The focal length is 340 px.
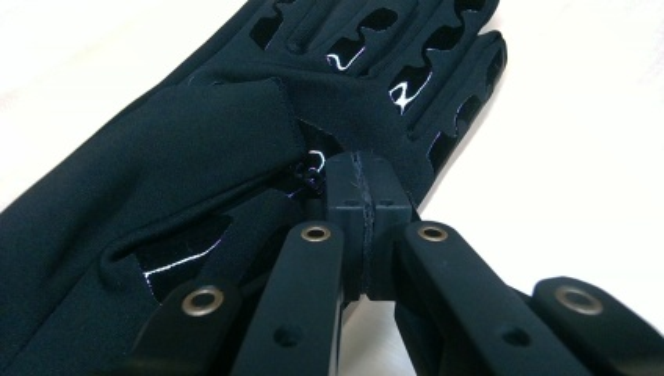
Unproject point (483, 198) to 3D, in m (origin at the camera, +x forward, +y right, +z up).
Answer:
(0.118, 0.052, -0.003)

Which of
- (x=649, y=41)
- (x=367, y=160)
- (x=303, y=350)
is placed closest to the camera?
(x=303, y=350)

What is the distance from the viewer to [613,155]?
12.5 cm

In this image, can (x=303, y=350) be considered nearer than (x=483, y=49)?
Yes

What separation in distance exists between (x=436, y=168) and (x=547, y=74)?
0.073 meters

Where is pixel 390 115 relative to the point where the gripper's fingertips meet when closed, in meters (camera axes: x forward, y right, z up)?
(0.009, 0.011, 0.028)

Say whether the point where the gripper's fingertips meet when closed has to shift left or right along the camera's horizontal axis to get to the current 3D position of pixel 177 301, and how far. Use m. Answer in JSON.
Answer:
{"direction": "left", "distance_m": 0.037}

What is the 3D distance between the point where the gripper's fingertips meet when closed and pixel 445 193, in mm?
30

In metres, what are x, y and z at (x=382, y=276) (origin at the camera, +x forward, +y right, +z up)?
(0.088, 0.013, -0.023)

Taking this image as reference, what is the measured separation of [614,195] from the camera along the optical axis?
11.9 cm

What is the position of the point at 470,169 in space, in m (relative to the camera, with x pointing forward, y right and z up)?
(0.122, 0.050, 0.007)

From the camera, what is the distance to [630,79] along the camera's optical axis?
13.8cm

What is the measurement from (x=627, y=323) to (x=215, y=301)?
0.224 ft

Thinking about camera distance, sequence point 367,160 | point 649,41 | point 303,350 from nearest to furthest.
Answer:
1. point 303,350
2. point 367,160
3. point 649,41

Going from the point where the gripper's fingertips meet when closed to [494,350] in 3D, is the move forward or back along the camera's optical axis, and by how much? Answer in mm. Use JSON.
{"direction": "back", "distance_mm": 64}

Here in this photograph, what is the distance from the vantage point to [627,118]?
13.1cm

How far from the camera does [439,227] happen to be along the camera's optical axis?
0.259ft

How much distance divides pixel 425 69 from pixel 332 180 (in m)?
0.063

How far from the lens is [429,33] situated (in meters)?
0.134

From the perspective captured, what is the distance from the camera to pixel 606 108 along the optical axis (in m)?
0.133

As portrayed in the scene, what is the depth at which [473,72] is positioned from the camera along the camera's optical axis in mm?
124

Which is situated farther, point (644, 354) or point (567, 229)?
point (567, 229)

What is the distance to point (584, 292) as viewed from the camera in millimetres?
61

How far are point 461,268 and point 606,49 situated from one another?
0.466ft

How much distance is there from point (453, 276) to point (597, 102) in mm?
120

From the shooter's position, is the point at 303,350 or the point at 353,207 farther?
the point at 353,207

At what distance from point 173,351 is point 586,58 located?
0.582ft
